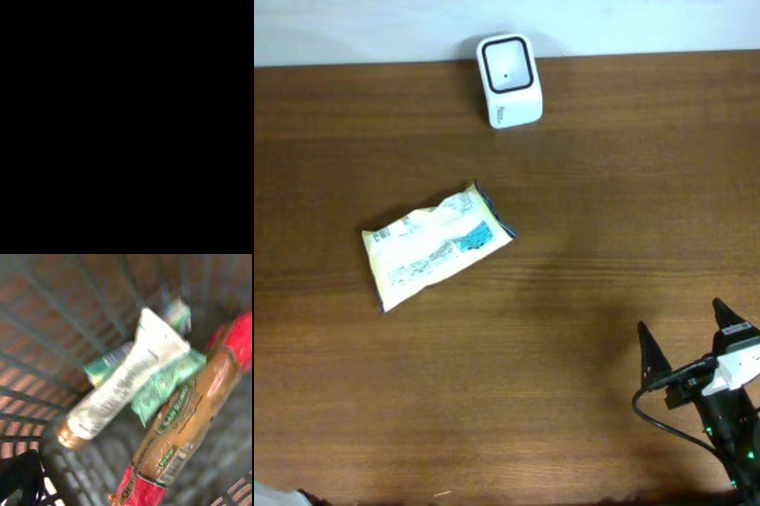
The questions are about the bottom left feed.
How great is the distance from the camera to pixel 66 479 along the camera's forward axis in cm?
34.9

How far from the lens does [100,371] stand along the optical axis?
0.987ft

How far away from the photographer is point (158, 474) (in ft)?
0.82

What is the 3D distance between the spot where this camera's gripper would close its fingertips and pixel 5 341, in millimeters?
179

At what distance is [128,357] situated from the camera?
0.902 feet

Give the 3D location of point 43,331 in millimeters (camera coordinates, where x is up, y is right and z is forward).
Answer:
(46, -78, 227)

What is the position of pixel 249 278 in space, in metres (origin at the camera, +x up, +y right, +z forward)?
(0.115, 0.140, 0.242)

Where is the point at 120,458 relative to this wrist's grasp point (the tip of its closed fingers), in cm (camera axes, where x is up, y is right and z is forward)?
(-8.2, -1.8, 24.3)

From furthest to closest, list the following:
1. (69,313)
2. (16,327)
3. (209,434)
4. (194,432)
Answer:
(209,434), (194,432), (69,313), (16,327)

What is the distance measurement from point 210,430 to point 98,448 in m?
0.17

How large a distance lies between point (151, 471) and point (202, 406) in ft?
0.31

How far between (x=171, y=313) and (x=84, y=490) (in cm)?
28.2

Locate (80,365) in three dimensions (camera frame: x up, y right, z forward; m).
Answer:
(0.018, -0.058, 0.302)

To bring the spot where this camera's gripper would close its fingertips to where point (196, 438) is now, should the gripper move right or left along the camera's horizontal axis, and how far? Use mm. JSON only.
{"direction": "right", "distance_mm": 72}

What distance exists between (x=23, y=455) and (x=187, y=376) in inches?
9.13

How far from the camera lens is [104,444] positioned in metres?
0.35

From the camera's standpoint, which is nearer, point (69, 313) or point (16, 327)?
point (16, 327)

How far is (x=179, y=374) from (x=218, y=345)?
6.1 centimetres

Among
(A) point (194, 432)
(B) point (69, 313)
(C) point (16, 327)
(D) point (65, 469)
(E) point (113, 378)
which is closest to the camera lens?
(C) point (16, 327)

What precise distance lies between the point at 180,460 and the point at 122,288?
198mm

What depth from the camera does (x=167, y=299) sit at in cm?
29.9

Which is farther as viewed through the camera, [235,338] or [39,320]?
[235,338]

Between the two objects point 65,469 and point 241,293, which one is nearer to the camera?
point 241,293

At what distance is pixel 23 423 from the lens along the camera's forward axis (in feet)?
1.06

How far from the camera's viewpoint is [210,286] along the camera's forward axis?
298 mm

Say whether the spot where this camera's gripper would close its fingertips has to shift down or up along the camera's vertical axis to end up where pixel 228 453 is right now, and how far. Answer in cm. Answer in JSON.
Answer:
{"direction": "down", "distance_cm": 6.5}

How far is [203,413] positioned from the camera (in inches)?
10.02
